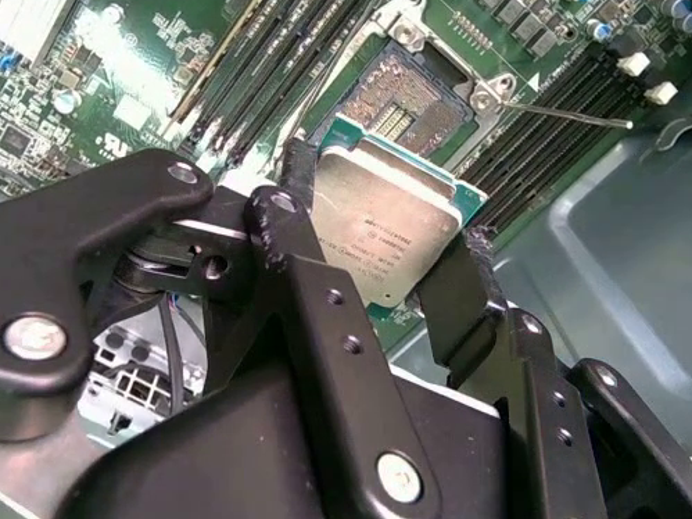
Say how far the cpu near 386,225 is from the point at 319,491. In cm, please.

9.1

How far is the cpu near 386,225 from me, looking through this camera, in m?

0.147

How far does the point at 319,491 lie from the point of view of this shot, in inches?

2.5

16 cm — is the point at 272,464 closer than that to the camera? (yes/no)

yes

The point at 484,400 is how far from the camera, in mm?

109

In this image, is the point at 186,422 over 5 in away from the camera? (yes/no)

no

